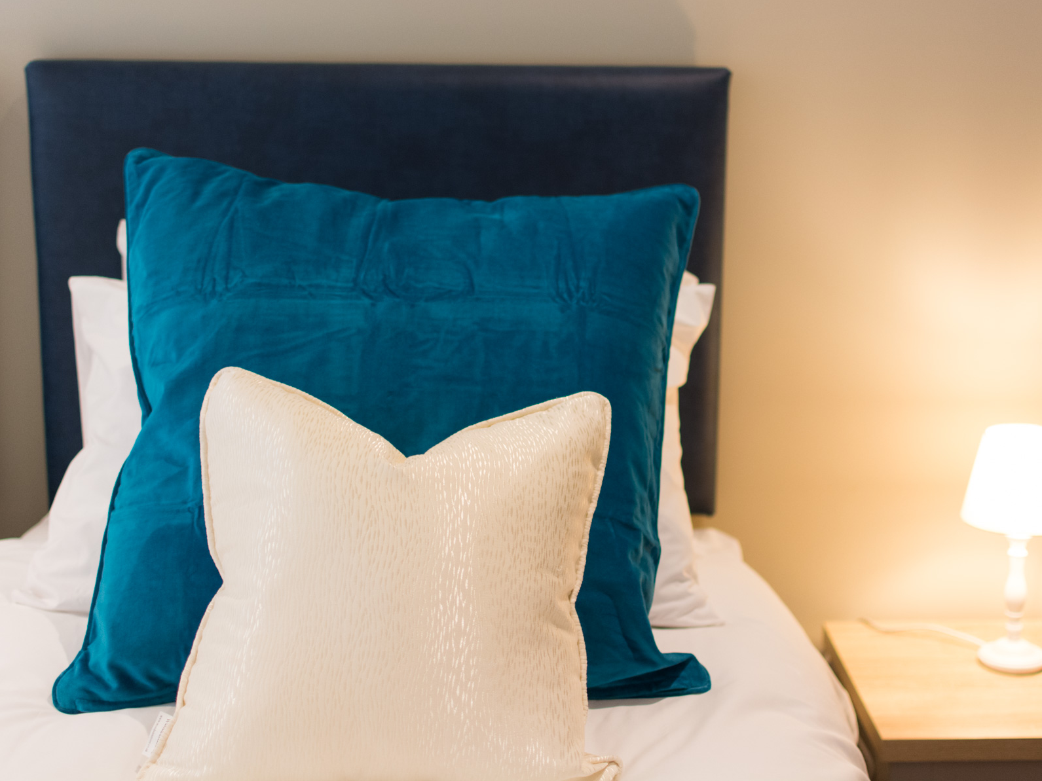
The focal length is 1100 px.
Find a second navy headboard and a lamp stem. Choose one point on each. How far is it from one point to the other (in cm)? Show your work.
Second navy headboard: at (369, 157), depth ≈ 144.2 cm
Lamp stem: at (1015, 586), depth ≈ 143.7 cm
Difference in the image plane ≈ 101.9 cm
Depth difference = 144.2 - 143.7 = 0.5 cm
Distance = √(difference in the image plane² + depth difference²) = √(101.9² + 0.5²) = 101.9 cm
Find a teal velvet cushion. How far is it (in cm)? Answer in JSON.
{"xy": [390, 370], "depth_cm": 104.5}
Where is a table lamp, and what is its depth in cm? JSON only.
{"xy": [1019, 514], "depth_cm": 139.1}
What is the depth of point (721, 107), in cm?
145.8
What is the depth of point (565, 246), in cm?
110.6
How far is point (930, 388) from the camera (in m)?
1.575
